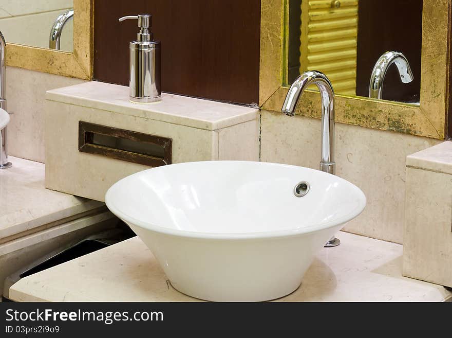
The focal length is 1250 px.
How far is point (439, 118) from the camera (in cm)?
213.0
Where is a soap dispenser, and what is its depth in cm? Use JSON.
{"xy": [145, 62], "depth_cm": 236.1}
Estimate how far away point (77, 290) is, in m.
2.044
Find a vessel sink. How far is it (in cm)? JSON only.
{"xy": [234, 223], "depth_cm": 213.4}
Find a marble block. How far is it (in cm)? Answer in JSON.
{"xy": [149, 119], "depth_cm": 232.3}
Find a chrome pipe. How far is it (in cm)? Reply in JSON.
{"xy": [325, 118], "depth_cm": 218.1}
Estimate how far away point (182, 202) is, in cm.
212.9
